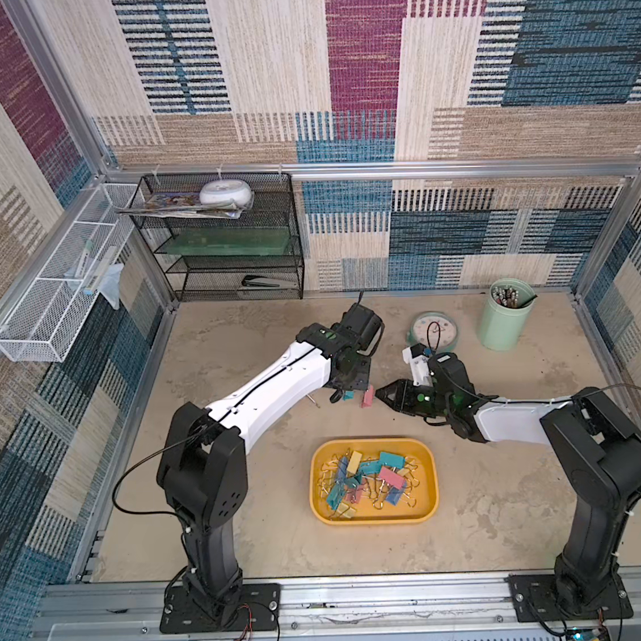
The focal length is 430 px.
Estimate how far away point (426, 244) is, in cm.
114.7
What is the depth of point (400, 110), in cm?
87.5
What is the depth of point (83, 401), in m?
0.883
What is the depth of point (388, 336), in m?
1.137
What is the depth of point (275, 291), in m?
1.093
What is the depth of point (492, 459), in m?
0.927
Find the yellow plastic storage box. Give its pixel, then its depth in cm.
(353, 482), 83.7 cm
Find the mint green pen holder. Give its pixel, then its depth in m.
(501, 328), 1.053 m
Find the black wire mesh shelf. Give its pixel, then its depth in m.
(236, 235), 1.074 m
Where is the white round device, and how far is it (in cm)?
(224, 191), 91.8 cm
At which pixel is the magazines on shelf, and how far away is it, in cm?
(163, 205), 92.8 cm
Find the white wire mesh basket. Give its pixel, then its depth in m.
(43, 327), 0.712 m
